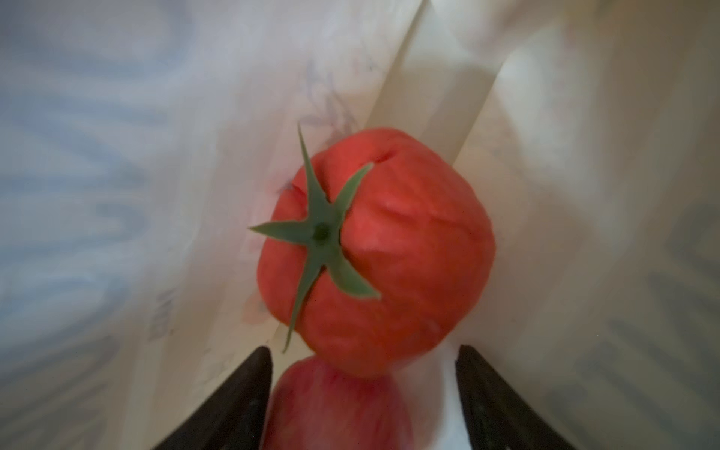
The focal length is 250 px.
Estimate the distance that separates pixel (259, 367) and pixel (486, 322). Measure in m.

0.082

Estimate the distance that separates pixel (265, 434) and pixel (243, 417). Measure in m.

0.012

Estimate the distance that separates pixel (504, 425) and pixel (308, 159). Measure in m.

0.088

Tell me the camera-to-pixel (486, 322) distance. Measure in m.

0.095

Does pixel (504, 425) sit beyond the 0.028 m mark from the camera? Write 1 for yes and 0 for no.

1

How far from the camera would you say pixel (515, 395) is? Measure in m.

0.069

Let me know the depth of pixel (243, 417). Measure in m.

0.075

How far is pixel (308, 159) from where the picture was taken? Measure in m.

0.081

